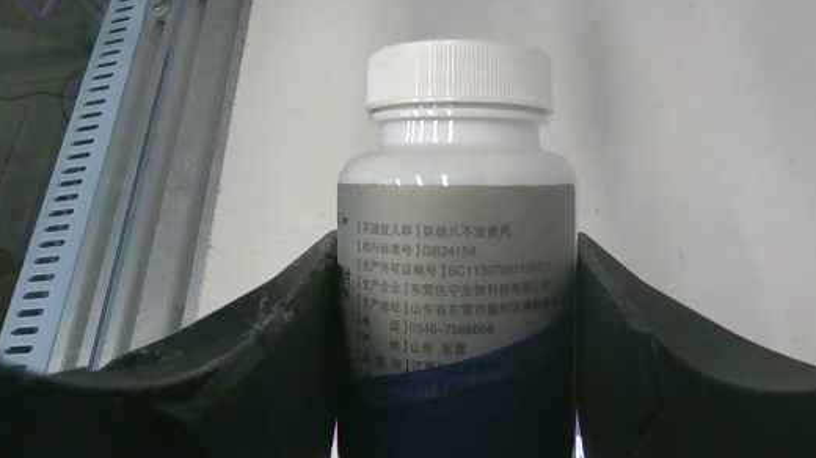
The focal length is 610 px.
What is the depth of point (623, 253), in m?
0.321
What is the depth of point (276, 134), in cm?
39.2
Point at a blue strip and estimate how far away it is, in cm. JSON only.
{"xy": [471, 430], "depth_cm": 10.5}
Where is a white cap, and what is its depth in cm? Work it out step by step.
Location: (429, 69)
Endpoints: (368, 74), (550, 77)
Apparent size = √((550 - 368)² + (77 - 74)²) = 182 px
True size ≈ 3.6 cm
Depth = focal length · true size / apparent size = 610 · 3.6 / 182 = 12.1 cm
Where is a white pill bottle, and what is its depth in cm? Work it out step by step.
Location: (457, 256)
Endpoints: (341, 282), (573, 282)
Apparent size = 573 - 341 = 232 px
True size ≈ 4.4 cm
Depth = focal length · true size / apparent size = 610 · 4.4 / 232 = 11.6 cm
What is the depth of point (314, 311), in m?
0.106
